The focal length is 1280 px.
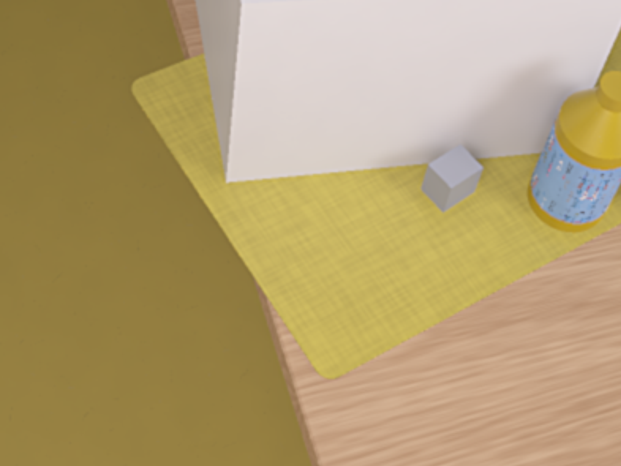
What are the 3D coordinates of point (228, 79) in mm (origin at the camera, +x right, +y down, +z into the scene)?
(-63, -118, 987)

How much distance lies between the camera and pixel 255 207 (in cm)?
105.3

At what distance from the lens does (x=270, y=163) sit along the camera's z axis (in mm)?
1051

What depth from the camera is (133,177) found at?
7.036ft

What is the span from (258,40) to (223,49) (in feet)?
0.294

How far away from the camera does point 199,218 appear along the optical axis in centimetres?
211.5

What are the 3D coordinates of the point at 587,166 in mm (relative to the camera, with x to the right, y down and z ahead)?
(217, -51, 991)

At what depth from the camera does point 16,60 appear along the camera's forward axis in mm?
2247

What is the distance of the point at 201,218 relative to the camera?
211.6 cm

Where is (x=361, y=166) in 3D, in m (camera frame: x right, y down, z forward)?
(0.042, -0.056, 1.079)

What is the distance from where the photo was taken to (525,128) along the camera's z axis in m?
1.075

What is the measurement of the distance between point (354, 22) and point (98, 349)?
3.818 feet

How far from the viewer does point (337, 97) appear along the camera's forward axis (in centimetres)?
98.9

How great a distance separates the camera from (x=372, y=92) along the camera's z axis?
991 millimetres
